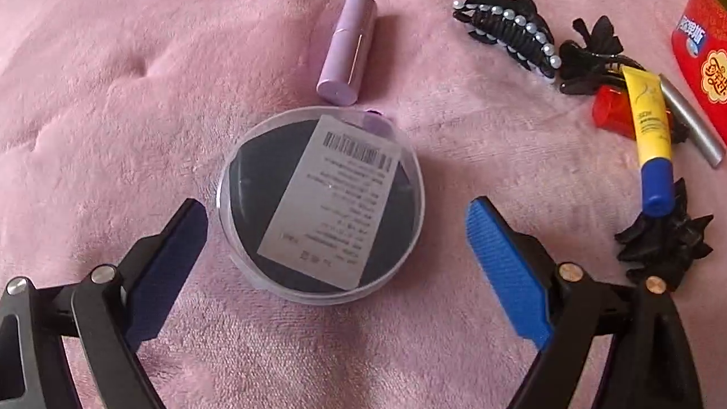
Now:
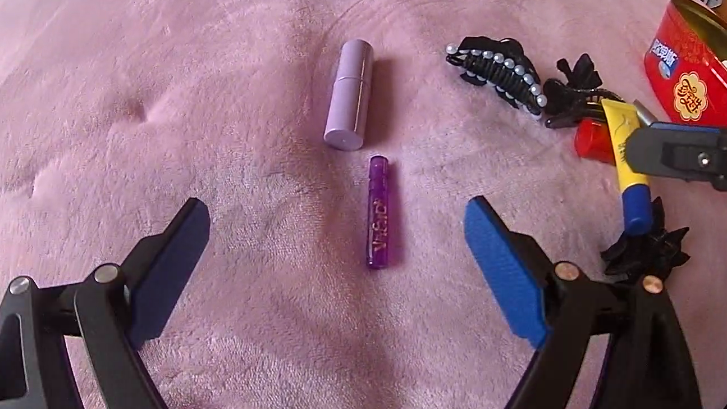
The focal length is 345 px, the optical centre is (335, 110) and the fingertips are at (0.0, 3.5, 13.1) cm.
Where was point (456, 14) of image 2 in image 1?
out of view
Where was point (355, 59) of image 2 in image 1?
[356, 12]
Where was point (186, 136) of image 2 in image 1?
[179, 88]
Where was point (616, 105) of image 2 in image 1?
[637, 73]
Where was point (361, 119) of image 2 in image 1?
[357, 72]
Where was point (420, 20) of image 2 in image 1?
out of view
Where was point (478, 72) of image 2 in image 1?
[487, 30]
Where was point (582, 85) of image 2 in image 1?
[601, 49]
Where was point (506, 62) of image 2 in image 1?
[516, 19]
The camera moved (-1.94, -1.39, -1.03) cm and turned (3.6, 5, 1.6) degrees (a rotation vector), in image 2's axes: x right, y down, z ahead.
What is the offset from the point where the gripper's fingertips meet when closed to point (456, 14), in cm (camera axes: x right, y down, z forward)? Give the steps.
Match in image 1: out of view, so can't triangulate
Depth by eye: about 27.1 cm
Right of the camera: about 10.2 cm
Down from the camera: about -8.0 cm
Offset = (right, down, depth) - fingertips = (10.2, -8.0, 27.1) - (0.0, 3.5, 13.1) = (10.2, -11.5, 14.0) cm
Between the fingers? no
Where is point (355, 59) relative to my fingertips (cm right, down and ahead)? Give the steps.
Match in image 1: (356, 12)
Lens distortion: small
Without the rotation = (356, 12) rotated by (-3.6, -5, -1.6) degrees = (323, 35)
Shift in x = 323 - 355 = -32 px
Pixels from centre = 323 - 335 = -12 px
Depth = (focal length * move right - pixels from centre * move ahead) / shift = (345 * (-1.94) - (-12) * (-1.03)) / (-32) = (-669.3 - 12.36) / (-32) = -681.66 / (-32) = 21.3 cm
Right of the camera = (x - centre x) * depth / focal length = (355 - 335) * 21.3 / 345 = 1.2 cm
Down from the camera = (y - centre y) * depth / focal length = (59 - 110) * 21.3 / 345 = -3.1 cm
Offset = (right, down, depth) - fingertips = (1.2, -3.1, 21.3) - (0.0, 3.5, 13.1) = (1.2, -6.6, 8.2) cm
Between the fingers? no
